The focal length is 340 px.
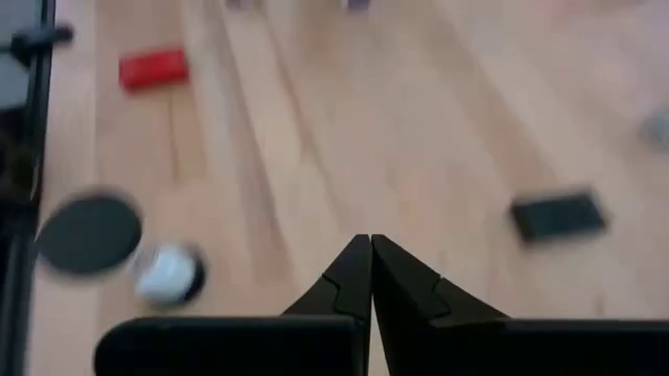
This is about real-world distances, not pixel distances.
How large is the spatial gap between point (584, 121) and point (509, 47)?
109mm

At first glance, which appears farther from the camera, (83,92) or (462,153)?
(83,92)

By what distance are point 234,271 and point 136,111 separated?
191 millimetres

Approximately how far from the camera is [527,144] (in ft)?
0.98

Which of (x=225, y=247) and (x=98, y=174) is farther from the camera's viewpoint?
(x=98, y=174)

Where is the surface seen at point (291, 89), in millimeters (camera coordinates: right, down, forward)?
(-44, -97, 330)

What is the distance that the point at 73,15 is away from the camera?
0.38 m

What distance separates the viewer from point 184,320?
0.114ft

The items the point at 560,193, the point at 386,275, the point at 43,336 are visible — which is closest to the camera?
the point at 386,275

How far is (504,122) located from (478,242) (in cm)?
12.4

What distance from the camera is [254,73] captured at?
0.34 metres

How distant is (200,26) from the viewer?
37.3 centimetres

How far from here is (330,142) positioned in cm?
30.1

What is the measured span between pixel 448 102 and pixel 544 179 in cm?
10.7

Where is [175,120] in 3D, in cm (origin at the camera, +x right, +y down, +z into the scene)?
(-15.1, -6.4, 31.4)

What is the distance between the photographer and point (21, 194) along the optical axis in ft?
0.87

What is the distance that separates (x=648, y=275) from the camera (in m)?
0.25

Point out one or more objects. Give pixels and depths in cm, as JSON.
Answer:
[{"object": "black disc", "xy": [90, 232], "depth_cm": 16.7}]
